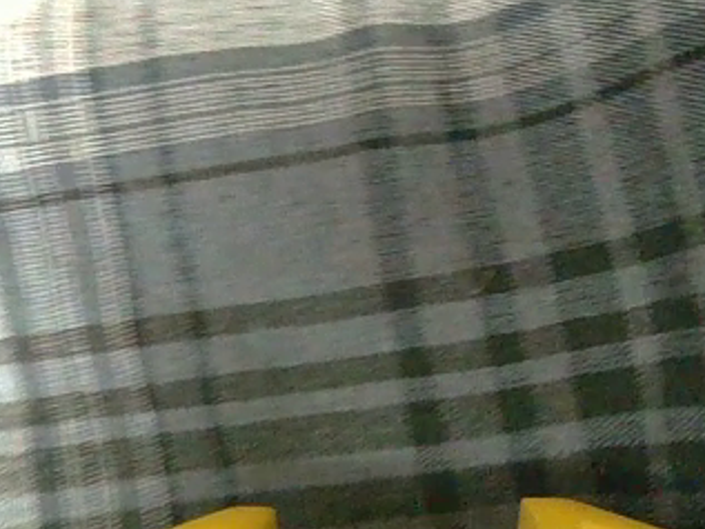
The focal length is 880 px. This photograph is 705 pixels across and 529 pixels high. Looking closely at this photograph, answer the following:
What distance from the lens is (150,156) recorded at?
0.338 ft

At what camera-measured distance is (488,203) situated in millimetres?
98

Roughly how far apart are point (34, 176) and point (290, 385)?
0.039 meters

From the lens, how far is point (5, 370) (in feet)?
0.348

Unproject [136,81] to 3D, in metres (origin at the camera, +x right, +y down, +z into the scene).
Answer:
(-0.025, -0.022, 0.103)

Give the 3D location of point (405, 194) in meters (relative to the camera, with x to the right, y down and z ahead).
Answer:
(0.006, -0.008, 0.099)

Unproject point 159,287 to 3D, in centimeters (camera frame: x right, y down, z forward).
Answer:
(-2.2, 0.3, 10.3)

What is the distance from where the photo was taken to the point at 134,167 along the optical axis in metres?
0.103

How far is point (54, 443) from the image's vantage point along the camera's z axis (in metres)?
0.105

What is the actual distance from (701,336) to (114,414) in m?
0.065

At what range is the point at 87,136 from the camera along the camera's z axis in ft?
0.340

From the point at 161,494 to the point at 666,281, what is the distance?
61 millimetres

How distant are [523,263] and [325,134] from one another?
27 mm

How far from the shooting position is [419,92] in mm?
100

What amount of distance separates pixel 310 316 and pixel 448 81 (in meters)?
0.031

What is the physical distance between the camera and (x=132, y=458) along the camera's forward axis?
0.337 feet

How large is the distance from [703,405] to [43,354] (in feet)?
0.243

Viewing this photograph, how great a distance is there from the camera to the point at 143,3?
0.106 metres
